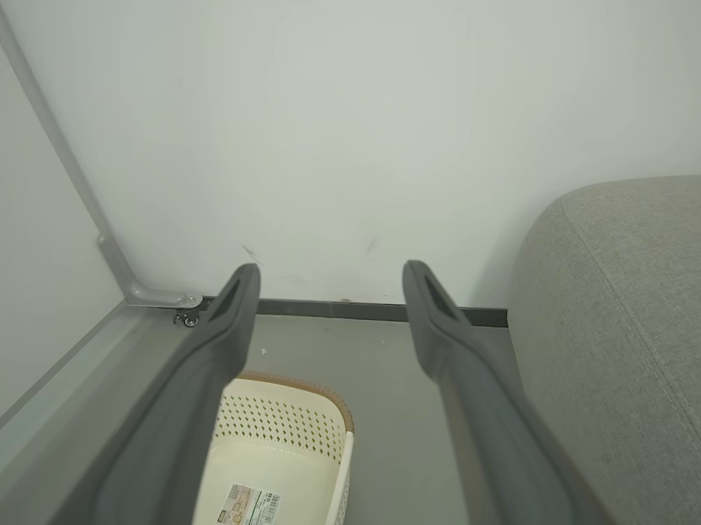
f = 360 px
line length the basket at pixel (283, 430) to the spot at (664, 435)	44.9 centimeters
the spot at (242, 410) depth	53.9 centimeters
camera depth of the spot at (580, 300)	35.7 centimeters
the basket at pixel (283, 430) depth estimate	54.0 centimeters
